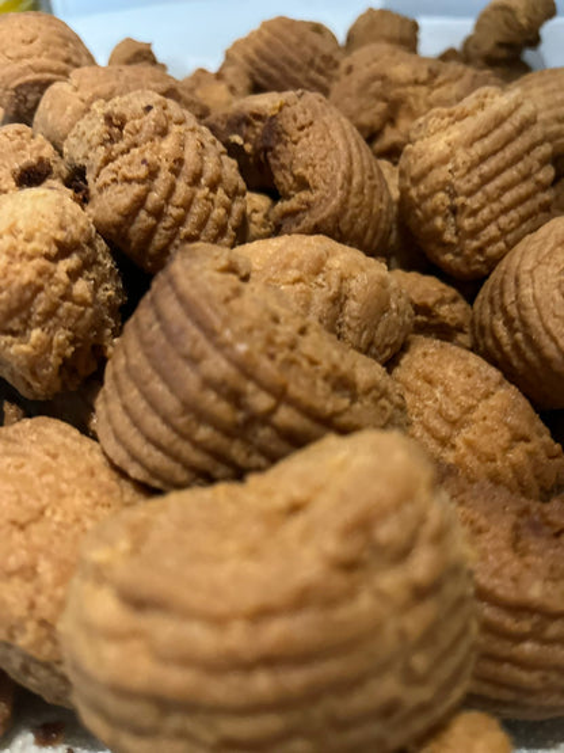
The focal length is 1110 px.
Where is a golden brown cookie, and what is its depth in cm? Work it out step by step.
Location: (229, 377)
Edges: (105, 377), (389, 377)
Apparent size = 389 - 105 = 284 px
Real size ~ 3.4 cm
Depth = focal length * real size / apparent size = 1110 * 3.4 / 284 = 13.3 cm
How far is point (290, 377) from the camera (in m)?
0.131
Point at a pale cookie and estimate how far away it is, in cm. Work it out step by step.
Location: (476, 181)
Edges: (448, 273), (503, 92)
Apparent size = sqrt((503 - 448)**2 + (273 - 92)**2) = 189 px
Real size ~ 3.0 cm
Depth = focal length * real size / apparent size = 1110 * 3.0 / 189 = 17.6 cm
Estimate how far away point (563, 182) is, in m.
0.191
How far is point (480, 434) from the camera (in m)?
0.157
